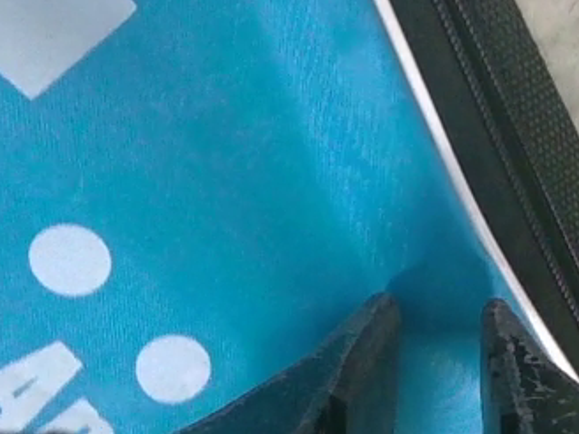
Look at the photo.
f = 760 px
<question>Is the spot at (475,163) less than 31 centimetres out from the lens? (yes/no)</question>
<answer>Yes.</answer>
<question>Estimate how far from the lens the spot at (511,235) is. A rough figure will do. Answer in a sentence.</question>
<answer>In this image, the depth of the spot at (511,235) is roughly 17 centimetres.</answer>
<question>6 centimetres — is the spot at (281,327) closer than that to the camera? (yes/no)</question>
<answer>No.</answer>
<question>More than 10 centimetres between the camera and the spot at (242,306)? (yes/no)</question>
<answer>Yes.</answer>
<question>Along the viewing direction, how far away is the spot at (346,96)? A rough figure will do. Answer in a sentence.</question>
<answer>Relative to the camera, the spot at (346,96) sits at a depth of 14 centimetres.</answer>
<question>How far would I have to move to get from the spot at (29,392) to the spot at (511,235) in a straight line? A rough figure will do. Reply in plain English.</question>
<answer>Straight-line distance, the spot at (29,392) to the spot at (511,235): 10 centimetres.</answer>
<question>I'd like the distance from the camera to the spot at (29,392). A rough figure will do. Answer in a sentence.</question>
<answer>The range from the camera to the spot at (29,392) is 14 centimetres.</answer>
